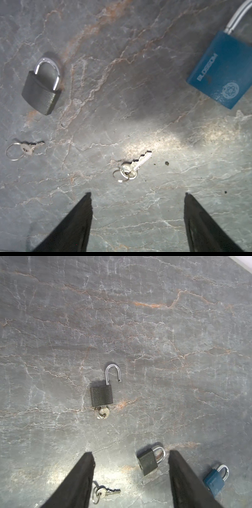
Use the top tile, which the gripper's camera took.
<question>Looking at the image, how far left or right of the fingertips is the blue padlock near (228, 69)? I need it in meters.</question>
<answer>0.059 m to the right</answer>
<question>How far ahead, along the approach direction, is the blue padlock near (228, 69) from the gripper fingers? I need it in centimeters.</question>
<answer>3.3 cm</answer>
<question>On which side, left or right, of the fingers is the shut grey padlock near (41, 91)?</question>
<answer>left</answer>
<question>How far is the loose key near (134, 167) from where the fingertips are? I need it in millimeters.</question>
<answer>56 mm</answer>
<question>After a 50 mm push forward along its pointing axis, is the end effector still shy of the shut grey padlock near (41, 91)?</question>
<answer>yes</answer>
